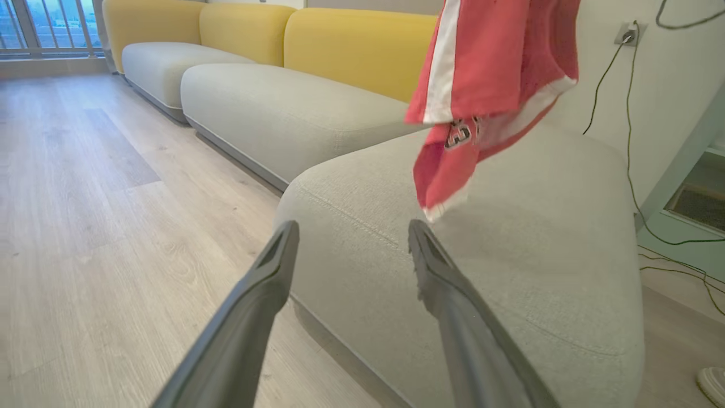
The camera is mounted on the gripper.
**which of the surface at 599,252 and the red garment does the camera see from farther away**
The surface at 599,252.

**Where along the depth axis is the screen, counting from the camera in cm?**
Screen not visible.

